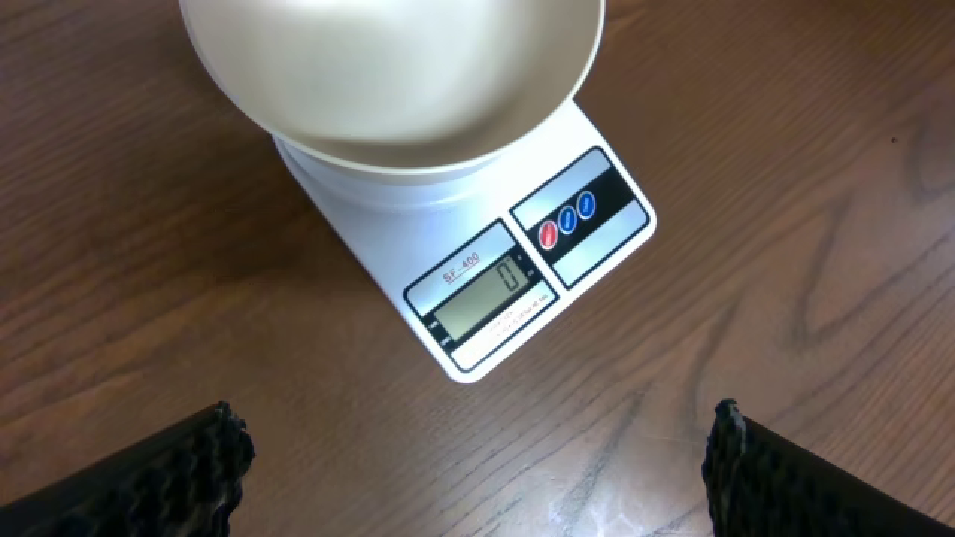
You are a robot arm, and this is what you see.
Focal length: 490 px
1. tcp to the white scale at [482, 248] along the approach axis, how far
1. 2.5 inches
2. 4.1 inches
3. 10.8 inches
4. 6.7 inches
4. 6.7 inches
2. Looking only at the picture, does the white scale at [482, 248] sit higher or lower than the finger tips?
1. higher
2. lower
1. higher
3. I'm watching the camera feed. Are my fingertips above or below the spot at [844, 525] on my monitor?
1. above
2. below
1. above
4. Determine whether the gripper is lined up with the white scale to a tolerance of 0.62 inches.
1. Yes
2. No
2. No
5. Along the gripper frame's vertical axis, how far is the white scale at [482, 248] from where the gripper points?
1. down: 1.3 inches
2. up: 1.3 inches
1. down: 1.3 inches
